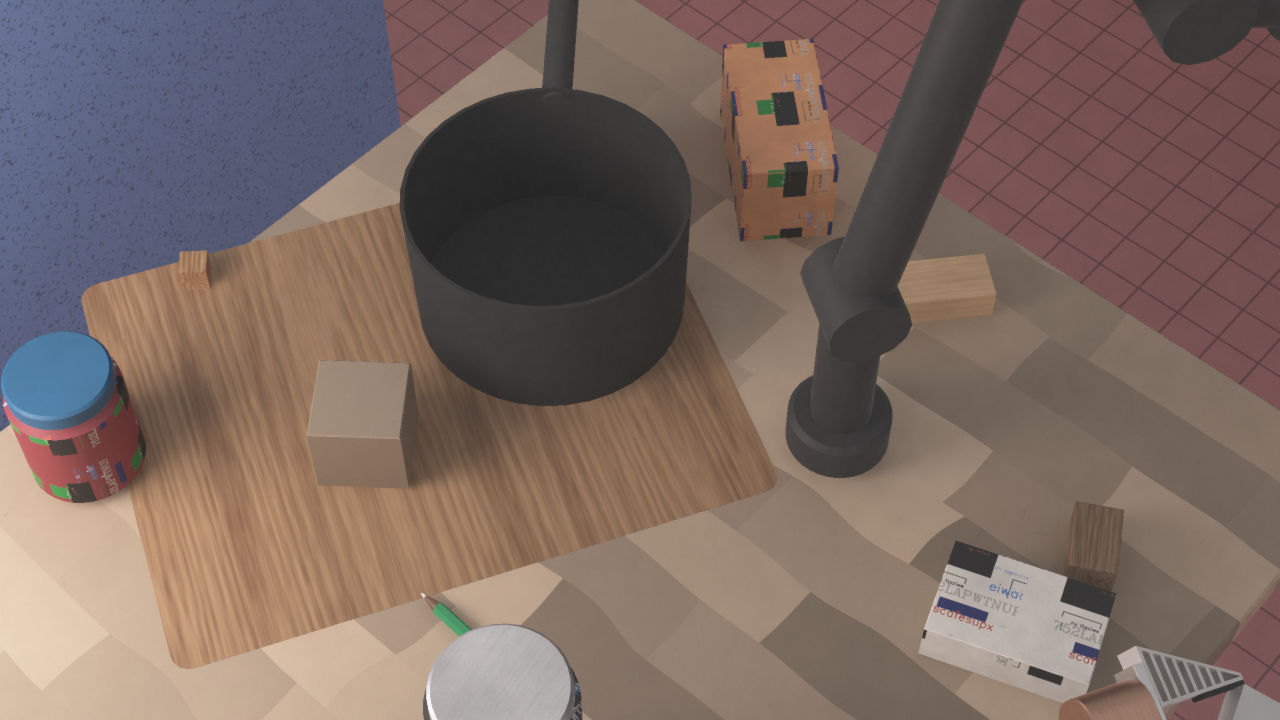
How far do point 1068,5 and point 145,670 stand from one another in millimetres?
1816

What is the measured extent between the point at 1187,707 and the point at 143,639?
3.987 ft

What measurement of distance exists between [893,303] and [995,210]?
4.299 ft

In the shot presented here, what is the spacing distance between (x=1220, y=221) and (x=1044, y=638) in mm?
1360

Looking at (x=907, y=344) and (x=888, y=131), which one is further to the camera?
(x=907, y=344)

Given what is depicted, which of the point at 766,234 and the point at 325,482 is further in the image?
the point at 766,234

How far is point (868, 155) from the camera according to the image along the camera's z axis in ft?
5.158

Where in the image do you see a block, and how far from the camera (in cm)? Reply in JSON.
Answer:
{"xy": [363, 424], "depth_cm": 134.9}

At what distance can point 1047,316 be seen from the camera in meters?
1.480

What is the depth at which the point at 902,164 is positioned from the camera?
1.173 meters

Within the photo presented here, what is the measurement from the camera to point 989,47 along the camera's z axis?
43.36 inches

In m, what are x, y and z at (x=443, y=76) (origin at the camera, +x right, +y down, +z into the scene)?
(-0.256, -0.370, 2.666)

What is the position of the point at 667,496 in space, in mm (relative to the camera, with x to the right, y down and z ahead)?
(19, 93, 1389)

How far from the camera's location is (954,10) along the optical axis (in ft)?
3.575

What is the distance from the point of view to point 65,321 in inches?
74.83

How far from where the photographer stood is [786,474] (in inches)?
55.11

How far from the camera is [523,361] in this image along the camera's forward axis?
4.561ft

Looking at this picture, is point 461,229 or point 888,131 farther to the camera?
point 461,229
